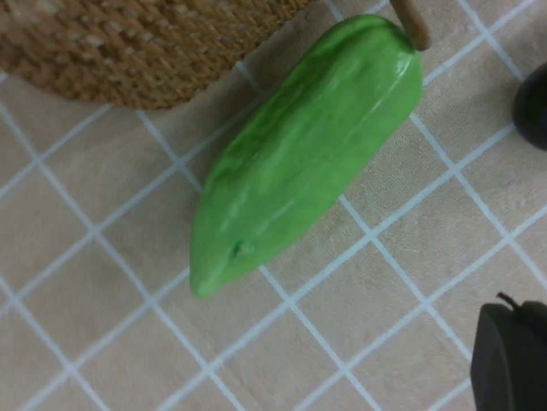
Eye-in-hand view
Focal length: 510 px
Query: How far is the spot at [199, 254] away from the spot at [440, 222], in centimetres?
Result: Approximately 10.8 cm.
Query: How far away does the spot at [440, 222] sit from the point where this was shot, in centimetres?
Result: Approximately 22.8 cm.
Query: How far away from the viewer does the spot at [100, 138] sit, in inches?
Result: Approximately 9.6 in.
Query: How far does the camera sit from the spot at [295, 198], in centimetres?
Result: Approximately 19.6 cm.
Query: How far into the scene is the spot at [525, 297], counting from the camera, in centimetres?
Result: Approximately 22.4 cm.
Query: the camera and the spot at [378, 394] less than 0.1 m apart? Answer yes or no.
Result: No.
